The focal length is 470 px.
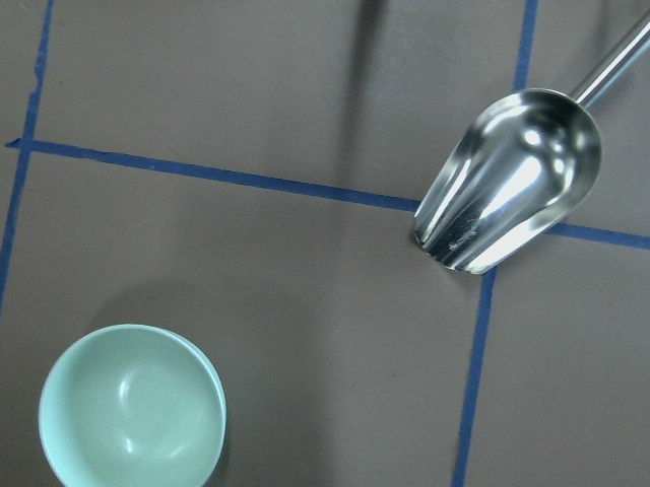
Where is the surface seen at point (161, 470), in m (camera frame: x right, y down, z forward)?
(-0.130, 0.180, 0.370)

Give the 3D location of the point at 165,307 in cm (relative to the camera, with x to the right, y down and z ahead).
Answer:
(-13.5, 5.5, 39.2)

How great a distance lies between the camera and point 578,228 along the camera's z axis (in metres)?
0.38

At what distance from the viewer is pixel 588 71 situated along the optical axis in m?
0.38

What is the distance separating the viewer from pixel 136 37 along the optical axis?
39.9 cm

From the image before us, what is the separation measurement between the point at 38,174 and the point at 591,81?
18.03 inches

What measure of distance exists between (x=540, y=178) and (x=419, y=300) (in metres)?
0.13

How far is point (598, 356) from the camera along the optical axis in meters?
0.37

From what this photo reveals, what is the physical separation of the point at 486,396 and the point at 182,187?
0.30m

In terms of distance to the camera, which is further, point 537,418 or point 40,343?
point 40,343

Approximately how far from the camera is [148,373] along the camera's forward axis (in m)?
0.38

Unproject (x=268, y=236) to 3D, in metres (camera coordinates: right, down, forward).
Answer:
(-0.048, -0.004, 0.388)

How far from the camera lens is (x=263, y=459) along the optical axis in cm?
38.4

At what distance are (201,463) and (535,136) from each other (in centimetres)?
35.0

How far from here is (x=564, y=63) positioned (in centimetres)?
37.8

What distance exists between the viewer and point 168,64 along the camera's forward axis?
397mm

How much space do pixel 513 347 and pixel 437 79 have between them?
22.5cm

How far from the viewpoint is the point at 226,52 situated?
39.4 cm

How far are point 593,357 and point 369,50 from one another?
0.31 m

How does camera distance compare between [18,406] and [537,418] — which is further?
[18,406]
